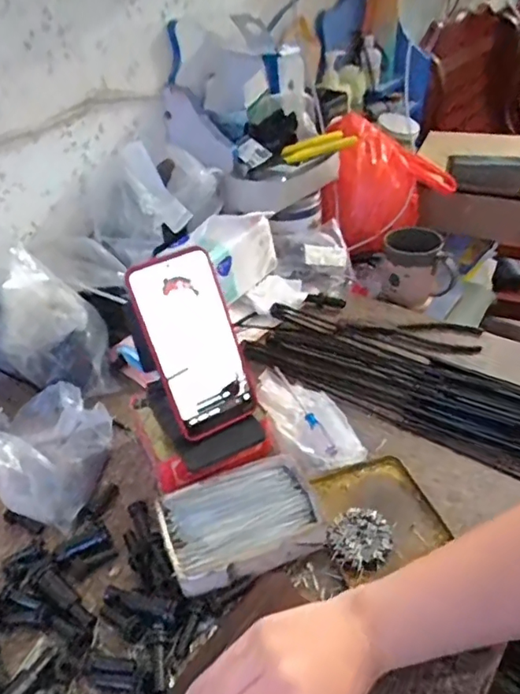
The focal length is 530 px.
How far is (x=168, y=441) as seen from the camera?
49.2 cm

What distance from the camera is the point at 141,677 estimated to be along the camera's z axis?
14.81 inches

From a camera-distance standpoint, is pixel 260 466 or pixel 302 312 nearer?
pixel 260 466

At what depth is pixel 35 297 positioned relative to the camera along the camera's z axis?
564mm

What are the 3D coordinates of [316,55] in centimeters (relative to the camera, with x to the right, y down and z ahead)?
(11.0, -57.0, 103.1)

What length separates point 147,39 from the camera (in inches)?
29.90

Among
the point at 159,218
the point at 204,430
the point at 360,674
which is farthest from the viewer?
the point at 159,218

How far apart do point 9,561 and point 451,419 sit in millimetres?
436

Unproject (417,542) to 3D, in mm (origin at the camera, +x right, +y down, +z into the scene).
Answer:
(135, 168, 450)

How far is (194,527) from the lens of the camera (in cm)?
45.0

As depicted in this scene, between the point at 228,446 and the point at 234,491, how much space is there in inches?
1.66

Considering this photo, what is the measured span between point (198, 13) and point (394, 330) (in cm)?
58.3

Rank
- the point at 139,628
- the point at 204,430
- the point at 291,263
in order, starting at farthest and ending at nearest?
1. the point at 291,263
2. the point at 204,430
3. the point at 139,628

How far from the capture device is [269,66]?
2.786 feet

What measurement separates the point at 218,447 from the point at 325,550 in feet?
0.429

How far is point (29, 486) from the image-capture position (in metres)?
0.485

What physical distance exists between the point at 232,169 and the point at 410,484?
1.771 ft

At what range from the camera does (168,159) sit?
74.1 cm

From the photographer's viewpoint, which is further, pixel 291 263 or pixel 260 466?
pixel 291 263

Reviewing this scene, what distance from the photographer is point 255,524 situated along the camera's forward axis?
456 millimetres

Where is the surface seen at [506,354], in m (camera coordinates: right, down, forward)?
(0.307, 0.009, 0.655)

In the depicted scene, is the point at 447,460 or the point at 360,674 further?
the point at 447,460

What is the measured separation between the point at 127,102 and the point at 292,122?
25.6cm
